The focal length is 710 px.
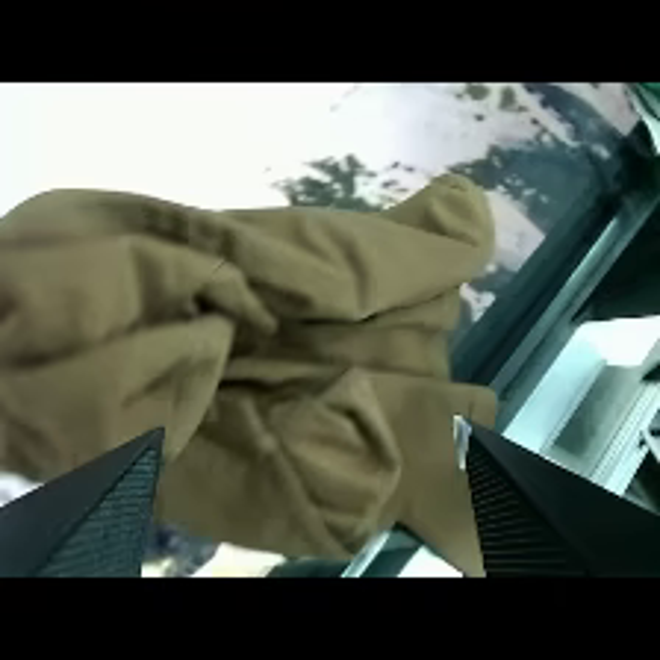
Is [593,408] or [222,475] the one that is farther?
[593,408]

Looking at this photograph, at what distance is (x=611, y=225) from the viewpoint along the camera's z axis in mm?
646

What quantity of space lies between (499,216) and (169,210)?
11.36 inches

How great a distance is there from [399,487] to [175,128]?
0.934 ft

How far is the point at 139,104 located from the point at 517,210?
32.3cm

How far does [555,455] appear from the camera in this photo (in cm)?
57.8

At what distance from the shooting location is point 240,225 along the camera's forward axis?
0.440m

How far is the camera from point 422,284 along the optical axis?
49.1 centimetres

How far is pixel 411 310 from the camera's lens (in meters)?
0.505

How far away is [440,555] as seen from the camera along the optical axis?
1.707 feet

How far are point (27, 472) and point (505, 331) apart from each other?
0.376 m

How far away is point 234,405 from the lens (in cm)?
43.2

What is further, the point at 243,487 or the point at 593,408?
the point at 593,408

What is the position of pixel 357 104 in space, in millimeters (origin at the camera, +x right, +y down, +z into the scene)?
(37, -175, 523)

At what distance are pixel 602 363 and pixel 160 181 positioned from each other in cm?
39.9

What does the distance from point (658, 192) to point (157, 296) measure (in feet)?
1.644

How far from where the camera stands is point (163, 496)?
0.417 meters

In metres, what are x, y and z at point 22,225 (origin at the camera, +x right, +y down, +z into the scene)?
(-0.161, -0.065, 0.399)

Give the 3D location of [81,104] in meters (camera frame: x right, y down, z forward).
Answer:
(-0.135, -0.141, 0.421)

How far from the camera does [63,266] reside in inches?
15.81
